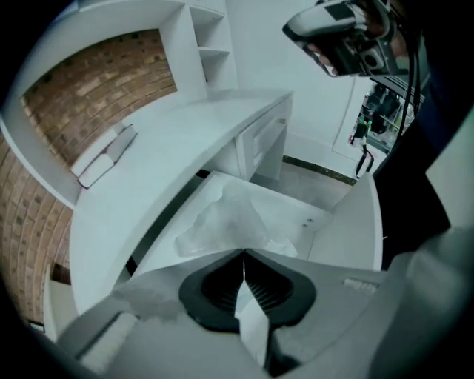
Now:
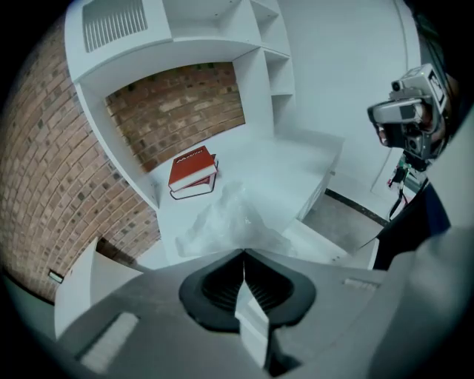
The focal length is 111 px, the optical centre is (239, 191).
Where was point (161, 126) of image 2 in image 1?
[80, 113]
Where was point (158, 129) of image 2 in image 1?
[77, 117]
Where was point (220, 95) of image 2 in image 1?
[145, 65]
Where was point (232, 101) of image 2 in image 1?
[161, 70]
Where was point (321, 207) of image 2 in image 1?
[283, 176]
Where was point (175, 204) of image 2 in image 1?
[84, 194]
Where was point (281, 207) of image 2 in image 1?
[185, 147]
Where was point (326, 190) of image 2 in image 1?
[285, 157]
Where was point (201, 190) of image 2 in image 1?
[102, 165]
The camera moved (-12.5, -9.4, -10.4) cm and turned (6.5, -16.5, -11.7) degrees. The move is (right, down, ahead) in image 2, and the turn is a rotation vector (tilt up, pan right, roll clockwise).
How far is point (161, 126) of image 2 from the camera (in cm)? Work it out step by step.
In image 1: (80, 113)
Lens distortion: too large to triangulate
Depth ≈ 46.4 cm
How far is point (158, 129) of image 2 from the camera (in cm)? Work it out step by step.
In image 1: (77, 117)
Lens distortion: too large to triangulate
Depth ≈ 45.6 cm
